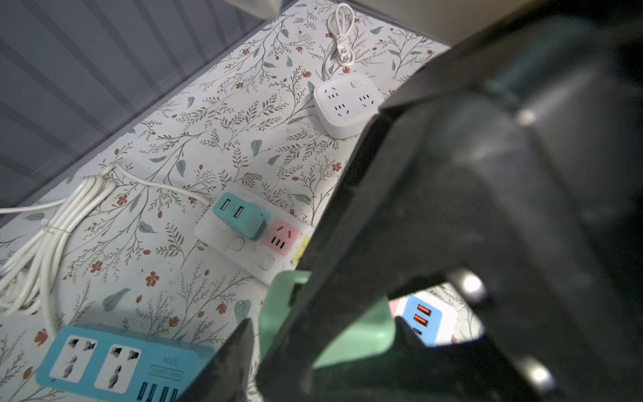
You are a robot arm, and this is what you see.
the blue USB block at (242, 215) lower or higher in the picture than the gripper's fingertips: higher
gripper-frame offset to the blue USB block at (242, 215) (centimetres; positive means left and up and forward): [+7.8, -2.7, +13.7]
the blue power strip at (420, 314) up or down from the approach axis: down
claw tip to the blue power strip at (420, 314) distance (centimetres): 17.4
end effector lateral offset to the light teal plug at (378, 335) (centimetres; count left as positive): -1.6
